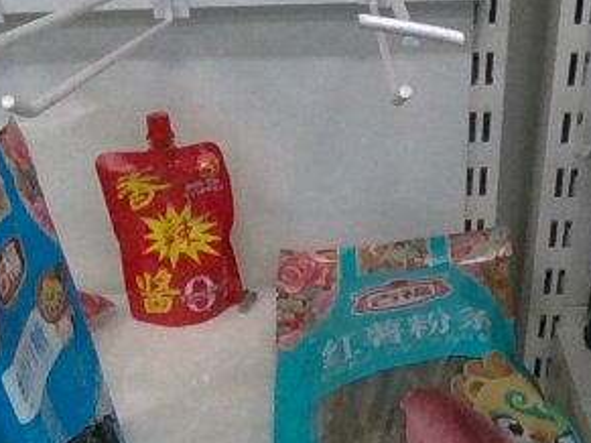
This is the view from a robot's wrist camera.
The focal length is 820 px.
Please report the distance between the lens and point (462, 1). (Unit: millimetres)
approximately 596 millimeters

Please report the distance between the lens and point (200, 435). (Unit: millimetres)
approximately 562 millimeters

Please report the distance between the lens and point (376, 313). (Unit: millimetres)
approximately 609 millimeters

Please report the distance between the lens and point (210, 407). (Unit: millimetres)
approximately 587 millimeters

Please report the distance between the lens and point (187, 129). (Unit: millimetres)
approximately 675 millimeters

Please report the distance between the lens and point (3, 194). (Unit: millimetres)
approximately 442 millimeters

